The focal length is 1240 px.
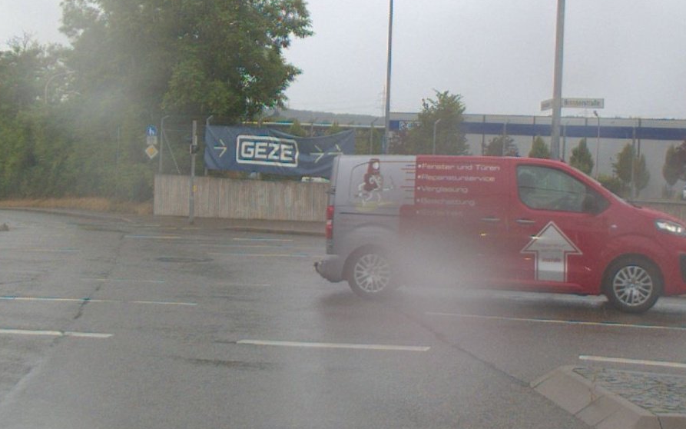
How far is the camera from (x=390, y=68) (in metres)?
39.3

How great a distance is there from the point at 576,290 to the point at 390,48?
79.6 feet

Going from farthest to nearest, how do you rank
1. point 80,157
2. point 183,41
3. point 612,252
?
point 80,157
point 183,41
point 612,252

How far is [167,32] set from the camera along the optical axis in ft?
160

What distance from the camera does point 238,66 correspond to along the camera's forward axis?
49.4m

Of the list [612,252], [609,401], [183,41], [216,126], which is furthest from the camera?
[183,41]

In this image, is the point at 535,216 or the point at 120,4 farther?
the point at 120,4

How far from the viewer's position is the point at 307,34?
50.4 m

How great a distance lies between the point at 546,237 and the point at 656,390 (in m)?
7.47

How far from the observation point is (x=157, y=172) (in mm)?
48840

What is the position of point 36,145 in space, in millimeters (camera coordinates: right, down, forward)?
(-19560, -4185, 78213)

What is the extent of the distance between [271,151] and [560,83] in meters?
23.8

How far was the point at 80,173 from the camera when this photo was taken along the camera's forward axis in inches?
2564

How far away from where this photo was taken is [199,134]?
4955 centimetres

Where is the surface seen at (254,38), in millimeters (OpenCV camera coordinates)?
(-3430, -6552, 47983)

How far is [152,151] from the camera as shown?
155 ft

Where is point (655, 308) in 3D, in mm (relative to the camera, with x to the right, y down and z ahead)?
(3990, 1143, 16088)

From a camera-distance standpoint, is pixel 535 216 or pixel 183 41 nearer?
pixel 535 216

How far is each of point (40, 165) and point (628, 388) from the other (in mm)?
72860

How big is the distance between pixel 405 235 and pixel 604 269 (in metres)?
2.51

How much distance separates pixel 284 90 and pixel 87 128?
19827 mm

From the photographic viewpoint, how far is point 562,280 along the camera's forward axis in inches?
624

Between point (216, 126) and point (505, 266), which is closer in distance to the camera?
point (505, 266)
